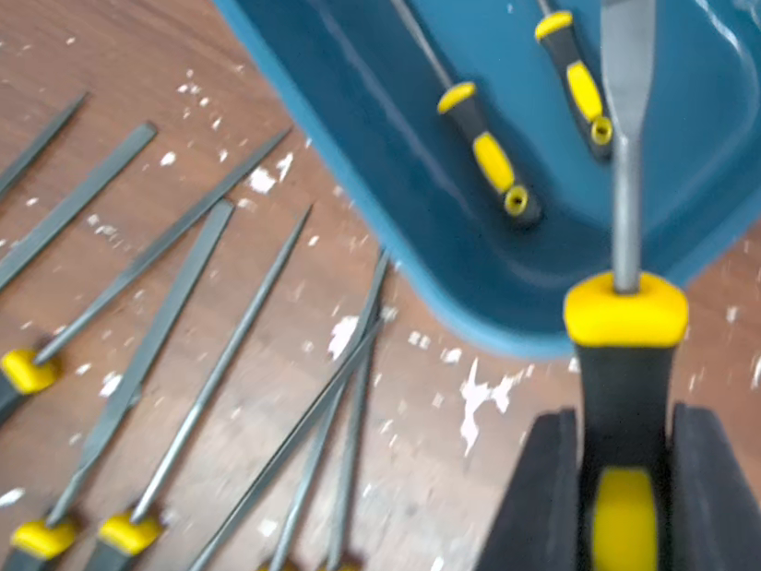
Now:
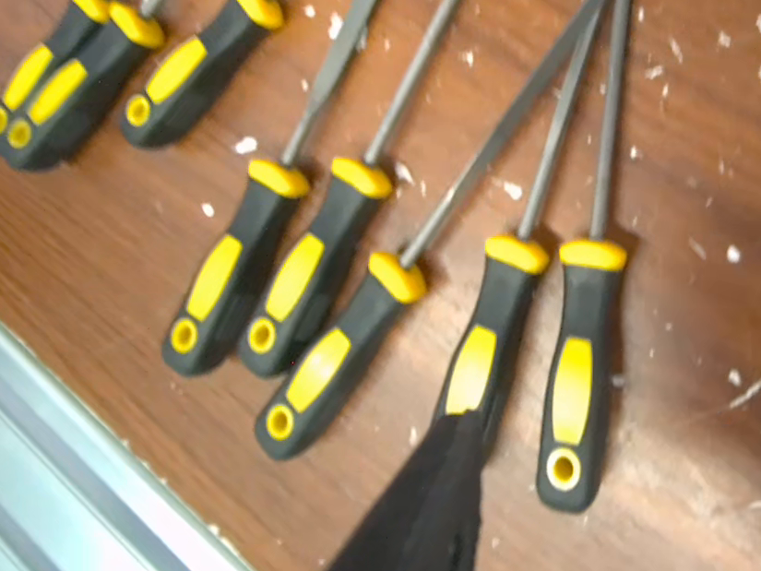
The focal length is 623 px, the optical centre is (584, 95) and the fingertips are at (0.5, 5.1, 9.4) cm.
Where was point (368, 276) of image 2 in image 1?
out of view
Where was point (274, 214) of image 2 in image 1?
out of view
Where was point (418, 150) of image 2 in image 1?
[185, 492]
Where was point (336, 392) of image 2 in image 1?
out of view
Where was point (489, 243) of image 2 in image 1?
out of view
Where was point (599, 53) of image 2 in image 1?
[343, 411]
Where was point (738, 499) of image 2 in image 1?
out of view
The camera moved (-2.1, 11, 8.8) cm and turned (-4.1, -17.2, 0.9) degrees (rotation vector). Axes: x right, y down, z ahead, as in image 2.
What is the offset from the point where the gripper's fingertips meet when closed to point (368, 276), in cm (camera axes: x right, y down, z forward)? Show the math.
Same point in image 1: out of view, so can't triangulate
Depth by eye: about 17.7 cm
Right of the camera: about -6.2 cm
Down from the camera: about 4.8 cm
From the fingertips = (right, down, depth) - fingertips = (-6.2, 4.8, 17.7) - (0.5, 5.1, 9.4) = (-6.7, -0.3, 8.3) cm
Between the fingers? no
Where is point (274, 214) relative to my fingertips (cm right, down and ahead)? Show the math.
Same point in image 1: out of view, so can't triangulate
Depth by eye: about 19.2 cm
Right of the camera: about -9.6 cm
Down from the camera: about 3.4 cm
From the fingertips = (right, down, depth) - fingertips = (-9.6, 3.4, 19.2) - (0.5, 5.1, 9.4) = (-10.1, -1.7, 9.8) cm
Between the fingers? no
